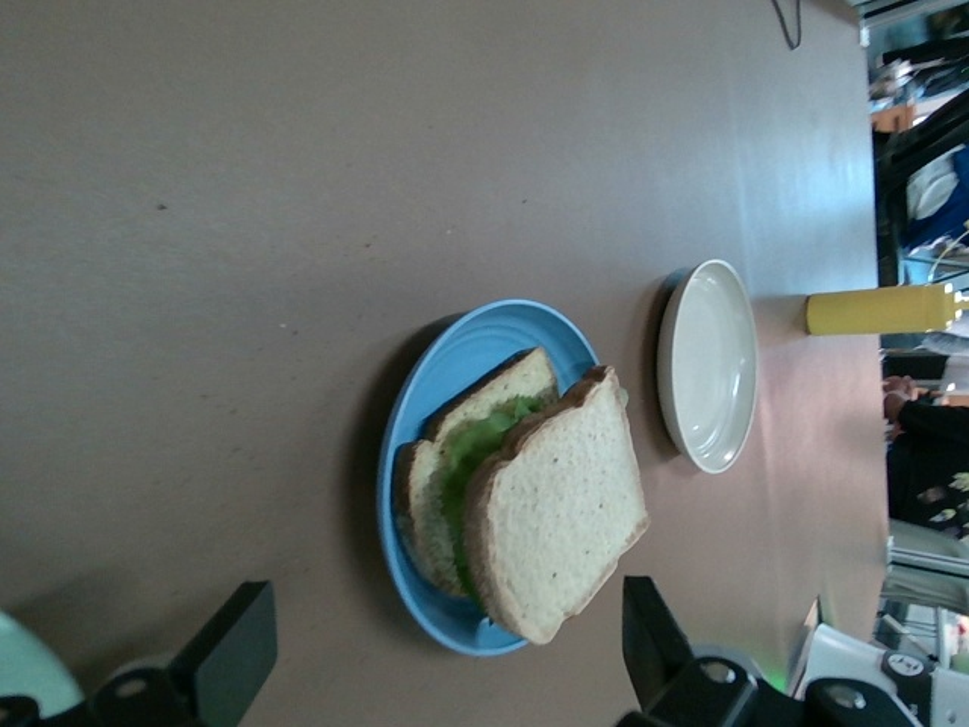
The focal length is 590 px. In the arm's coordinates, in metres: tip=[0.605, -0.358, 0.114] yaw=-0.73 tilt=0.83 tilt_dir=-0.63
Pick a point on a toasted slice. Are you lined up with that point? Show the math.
Toasted slice: at (556, 508)
Going straight down, the gripper lands at: (253, 517)
Offset right in the picture: about 0.136 m
Offset up in the picture: about -0.012 m
Picture right, in the arm's axes = (cos(yaw), sin(yaw)) = (cos(-0.73), sin(-0.73)) = (0.745, -0.667)
Picture up, in the arm's axes = (-sin(yaw), cos(yaw)) = (0.667, 0.745)
Move = offset right * picture right + offset up * picture up = 0.136 * (0.745, -0.667) + (-0.012) * (0.667, 0.745) = (0.093, -0.100) m
Goal = tip + move = (0.605, -0.358) + (0.093, -0.100) = (0.698, -0.458) m
Length of the move = sqrt(0.093^2 + (-0.100)^2) = 0.137 m
Lined up (within 0.02 m)? 0.137 >= 0.02, so no
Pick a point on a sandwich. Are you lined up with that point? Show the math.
Sandwich: at (520, 508)
Going straight down, the gripper lands at: (253, 517)
Offset right in the picture: about 0.107 m
Offset up in the picture: about -0.007 m
Picture right, in the arm's axes = (cos(yaw), sin(yaw)) = (cos(-0.73), sin(-0.73)) = (0.745, -0.667)
Picture up, in the arm's axes = (-sin(yaw), cos(yaw)) = (0.667, 0.745)
Move = offset right * picture right + offset up * picture up = 0.107 * (0.745, -0.667) + (-0.007) * (0.667, 0.745) = (0.075, -0.077) m
Goal = tip + move = (0.605, -0.358) + (0.075, -0.077) = (0.680, -0.435) m
Length of the move = sqrt(0.075^2 + (-0.077)^2) = 0.107 m
Lined up (within 0.02 m)? 0.107 >= 0.02, so no
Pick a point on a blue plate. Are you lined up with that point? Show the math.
Blue plate: at (489, 333)
Going straight down, the gripper lands at: (253, 517)
Offset right in the picture: about 0.137 m
Offset up in the picture: about 0.081 m
Picture right, in the arm's axes = (cos(yaw), sin(yaw)) = (cos(-0.73), sin(-0.73)) = (0.745, -0.667)
Picture up, in the arm's axes = (-sin(yaw), cos(yaw)) = (0.667, 0.745)
Move = offset right * picture right + offset up * picture up = 0.137 * (0.745, -0.667) + 0.081 * (0.667, 0.745) = (0.156, -0.031) m
Goal = tip + move = (0.605, -0.358) + (0.156, -0.031) = (0.761, -0.389) m
Length of the move = sqrt(0.156^2 + (-0.031)^2) = 0.159 m
Lined up (within 0.02 m)? 0.159 >= 0.02, so no
